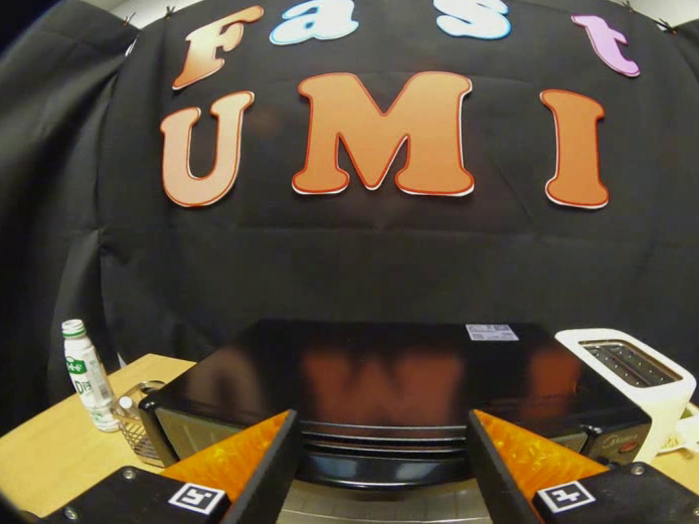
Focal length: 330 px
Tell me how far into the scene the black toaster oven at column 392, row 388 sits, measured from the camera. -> Roughly 18.7 centimetres from the viewpoint.
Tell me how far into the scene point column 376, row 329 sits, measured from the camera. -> Roughly 29.7 centimetres from the viewpoint.
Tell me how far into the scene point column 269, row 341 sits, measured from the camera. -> Roughly 27.1 centimetres from the viewpoint.
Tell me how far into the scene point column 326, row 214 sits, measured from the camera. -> Roughly 61.5 centimetres from the viewpoint.
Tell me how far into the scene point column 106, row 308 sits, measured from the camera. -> Roughly 77.0 centimetres from the viewpoint.
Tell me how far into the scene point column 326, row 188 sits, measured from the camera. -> Roughly 60.8 centimetres from the viewpoint.
